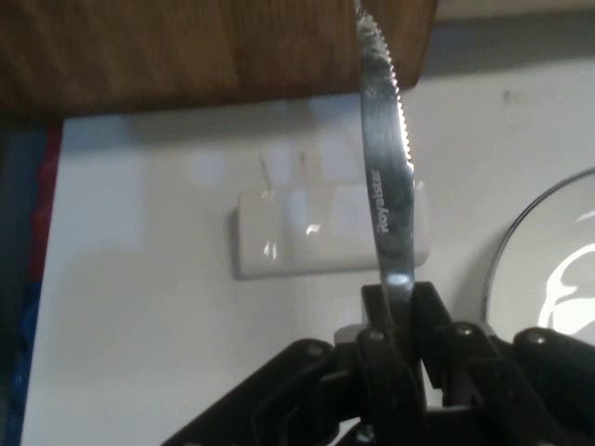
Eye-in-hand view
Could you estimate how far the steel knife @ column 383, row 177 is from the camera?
18 centimetres
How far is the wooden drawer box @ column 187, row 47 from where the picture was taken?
30 centimetres
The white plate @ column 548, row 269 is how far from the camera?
30 centimetres
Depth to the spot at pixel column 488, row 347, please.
13 centimetres
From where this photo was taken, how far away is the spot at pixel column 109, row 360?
30 centimetres
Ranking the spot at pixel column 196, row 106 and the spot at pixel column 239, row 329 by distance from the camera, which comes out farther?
The spot at pixel column 196, row 106
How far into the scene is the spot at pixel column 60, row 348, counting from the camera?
30 centimetres
